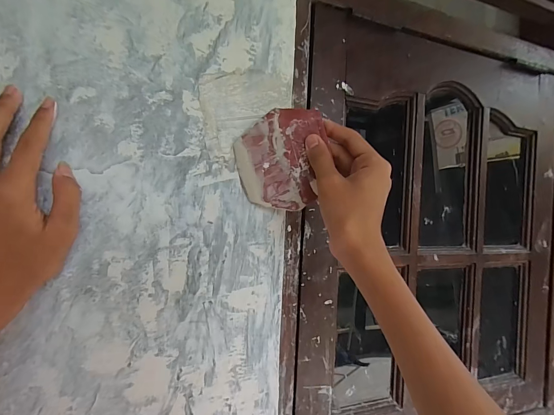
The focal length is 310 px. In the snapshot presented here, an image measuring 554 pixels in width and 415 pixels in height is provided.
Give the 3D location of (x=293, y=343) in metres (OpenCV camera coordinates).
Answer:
(0.021, 0.170, 0.386)

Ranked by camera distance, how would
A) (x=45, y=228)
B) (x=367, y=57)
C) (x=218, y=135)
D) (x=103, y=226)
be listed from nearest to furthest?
(x=45, y=228) < (x=103, y=226) < (x=218, y=135) < (x=367, y=57)

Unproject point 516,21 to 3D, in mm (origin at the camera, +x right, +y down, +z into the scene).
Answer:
(468, -363, 603)

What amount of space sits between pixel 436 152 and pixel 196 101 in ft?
1.191

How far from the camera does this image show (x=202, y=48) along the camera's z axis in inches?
12.05

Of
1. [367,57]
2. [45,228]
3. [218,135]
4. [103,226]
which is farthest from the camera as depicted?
[367,57]

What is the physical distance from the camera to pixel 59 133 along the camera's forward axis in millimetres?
266

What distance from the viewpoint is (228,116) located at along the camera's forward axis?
320 millimetres

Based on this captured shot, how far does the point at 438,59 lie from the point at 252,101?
317 mm

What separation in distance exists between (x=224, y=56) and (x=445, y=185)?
0.377m

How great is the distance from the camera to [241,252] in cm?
32.9

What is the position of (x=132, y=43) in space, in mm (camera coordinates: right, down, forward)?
(-132, -151, 284)

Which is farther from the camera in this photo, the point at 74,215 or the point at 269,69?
the point at 269,69

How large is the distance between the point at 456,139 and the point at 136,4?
1.516 feet

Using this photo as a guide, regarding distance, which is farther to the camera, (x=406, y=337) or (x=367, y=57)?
(x=367, y=57)

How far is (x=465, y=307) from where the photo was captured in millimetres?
500

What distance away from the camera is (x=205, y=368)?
12.50 inches

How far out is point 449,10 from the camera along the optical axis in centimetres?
59.8

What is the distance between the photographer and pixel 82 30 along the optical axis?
0.269 meters

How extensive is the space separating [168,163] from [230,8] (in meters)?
0.170

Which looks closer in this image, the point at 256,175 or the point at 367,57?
the point at 256,175

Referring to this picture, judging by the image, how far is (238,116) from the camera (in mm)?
323

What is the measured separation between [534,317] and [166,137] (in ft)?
2.190
